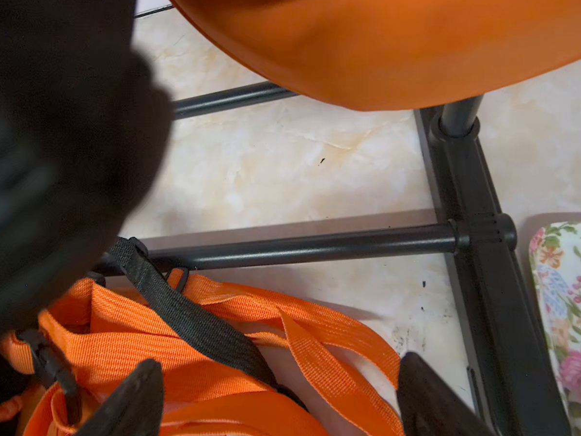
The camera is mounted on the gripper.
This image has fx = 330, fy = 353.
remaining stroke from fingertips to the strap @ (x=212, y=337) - 10.1 cm
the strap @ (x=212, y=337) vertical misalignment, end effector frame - 10.3 cm down
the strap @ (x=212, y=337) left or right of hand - Left
